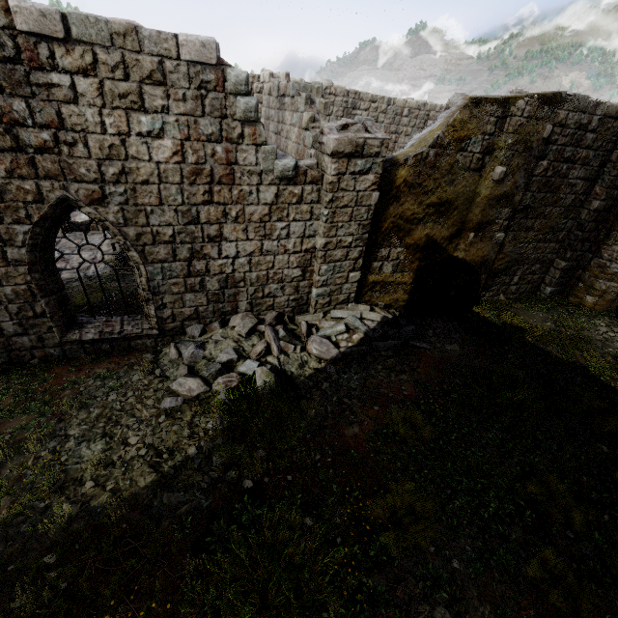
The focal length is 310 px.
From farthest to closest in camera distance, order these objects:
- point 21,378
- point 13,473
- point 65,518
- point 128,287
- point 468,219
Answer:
point 128,287 > point 468,219 > point 21,378 > point 13,473 > point 65,518

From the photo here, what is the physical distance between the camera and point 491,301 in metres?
11.4

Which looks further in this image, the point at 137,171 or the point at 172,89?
the point at 137,171

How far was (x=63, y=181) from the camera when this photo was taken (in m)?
5.66

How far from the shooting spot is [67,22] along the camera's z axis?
4.66 metres

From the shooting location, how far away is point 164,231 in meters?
6.65

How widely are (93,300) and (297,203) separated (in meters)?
7.24

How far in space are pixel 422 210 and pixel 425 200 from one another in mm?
279

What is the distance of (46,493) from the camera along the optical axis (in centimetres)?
478

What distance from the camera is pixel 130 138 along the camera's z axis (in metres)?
5.63

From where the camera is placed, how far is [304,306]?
895 centimetres

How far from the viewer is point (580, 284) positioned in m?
11.5

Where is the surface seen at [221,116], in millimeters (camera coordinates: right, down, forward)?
(-1653, -3643, 5844)

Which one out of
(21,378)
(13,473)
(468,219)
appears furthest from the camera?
(468,219)

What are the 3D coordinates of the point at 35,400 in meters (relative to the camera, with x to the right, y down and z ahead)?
(-5.59, 1.86, 6.31)

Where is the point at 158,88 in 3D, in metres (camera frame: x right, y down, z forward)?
(-2.61, -3.84, 5.38)

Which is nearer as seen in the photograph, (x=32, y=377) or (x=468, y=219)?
(x=32, y=377)

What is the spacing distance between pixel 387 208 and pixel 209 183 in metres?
4.37

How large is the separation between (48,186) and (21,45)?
2.04m

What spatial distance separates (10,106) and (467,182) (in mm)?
9705

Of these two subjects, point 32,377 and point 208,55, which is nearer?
point 208,55

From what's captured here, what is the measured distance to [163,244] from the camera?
22.3ft

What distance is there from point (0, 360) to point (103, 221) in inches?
164
